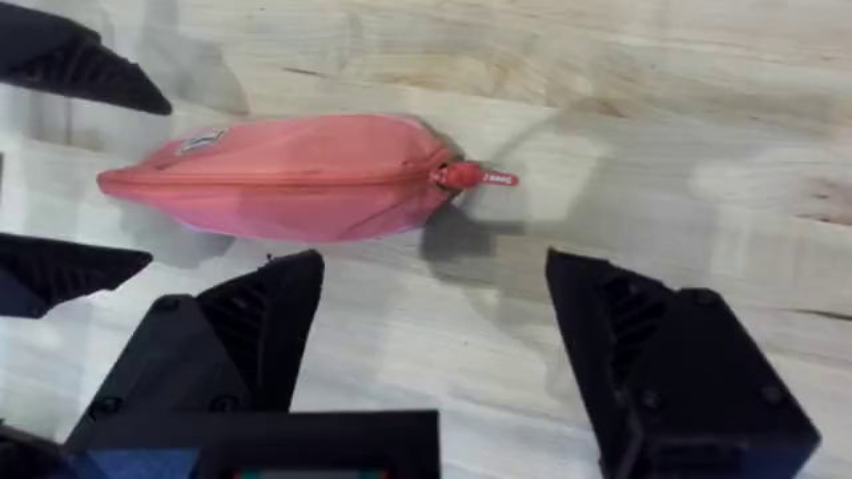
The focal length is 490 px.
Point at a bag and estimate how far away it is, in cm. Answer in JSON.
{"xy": [341, 177], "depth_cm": 28.7}
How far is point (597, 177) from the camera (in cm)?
33.3
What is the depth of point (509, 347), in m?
0.363
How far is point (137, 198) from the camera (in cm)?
30.7
